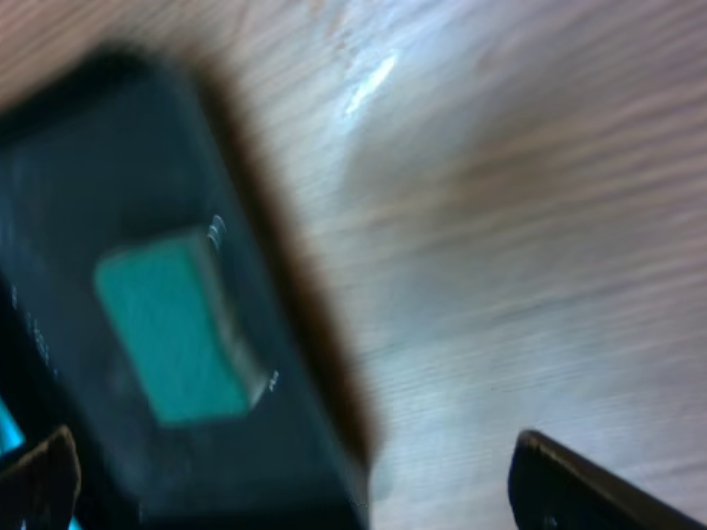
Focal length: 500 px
physical length of the green sponge ... 0.095 metres
